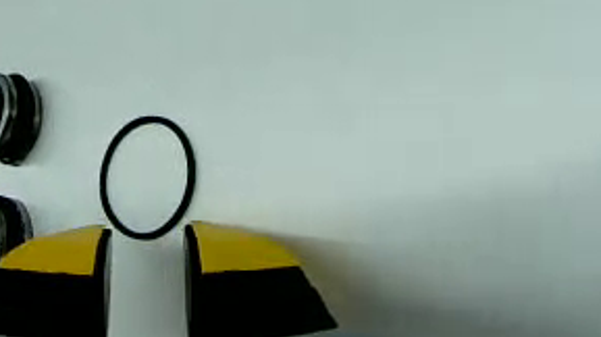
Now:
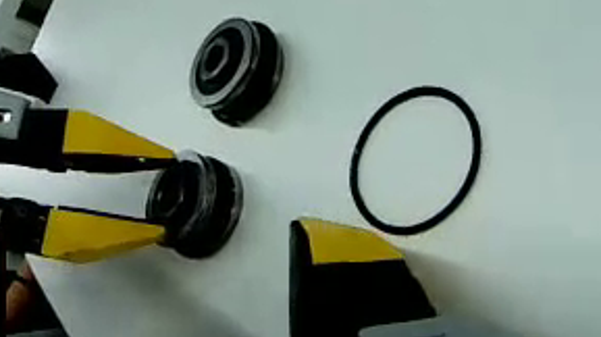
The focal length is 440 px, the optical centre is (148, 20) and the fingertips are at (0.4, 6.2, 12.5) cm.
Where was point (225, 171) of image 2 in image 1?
[12, 206]
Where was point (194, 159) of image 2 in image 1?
out of view
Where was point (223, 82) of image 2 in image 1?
out of view
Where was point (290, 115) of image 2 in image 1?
[53, 150]
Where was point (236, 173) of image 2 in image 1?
[22, 206]
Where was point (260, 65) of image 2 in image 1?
[21, 111]
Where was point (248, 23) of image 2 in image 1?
[5, 77]
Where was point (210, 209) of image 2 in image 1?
[3, 240]
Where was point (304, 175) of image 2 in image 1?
[70, 201]
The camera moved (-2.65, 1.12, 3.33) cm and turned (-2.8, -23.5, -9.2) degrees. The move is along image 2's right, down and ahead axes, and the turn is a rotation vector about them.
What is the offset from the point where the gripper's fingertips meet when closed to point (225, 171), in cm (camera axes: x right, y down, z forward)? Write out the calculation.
In image 1: (12, 206)
Lens distortion: too large to triangulate
Estimated depth ≈ 16.3 cm
Right of the camera ≈ 3.0 cm
Down from the camera ≈ 5.9 cm
From the fingertips = (right, down, depth) - fingertips = (3.0, 5.9, 16.3) - (0.4, 6.2, 12.5) = (2.6, -0.3, 3.8) cm
If I closed now, would that point be between the fingertips? no
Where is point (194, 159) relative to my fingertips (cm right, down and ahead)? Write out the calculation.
In image 1: out of view, so can't triangulate
Estimated depth ≈ 16.7 cm
Right of the camera ≈ 1.8 cm
Down from the camera ≈ 5.5 cm
From the fingertips = (right, down, depth) - fingertips = (1.8, 5.5, 16.7) - (0.4, 6.2, 12.5) = (1.4, -0.7, 4.2) cm
If I closed now, would that point be between the fingertips? no
